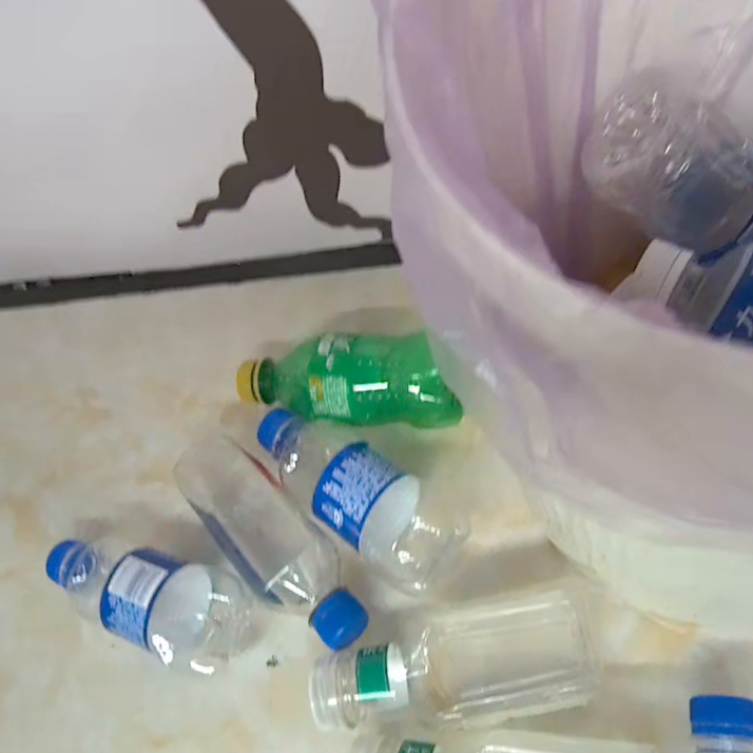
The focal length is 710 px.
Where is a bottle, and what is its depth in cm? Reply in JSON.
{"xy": [491, 661], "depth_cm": 41.5}
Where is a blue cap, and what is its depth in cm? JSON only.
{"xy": [336, 617], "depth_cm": 41.8}
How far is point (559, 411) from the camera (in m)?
0.203
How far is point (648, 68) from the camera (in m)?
0.353
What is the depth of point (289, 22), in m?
0.463
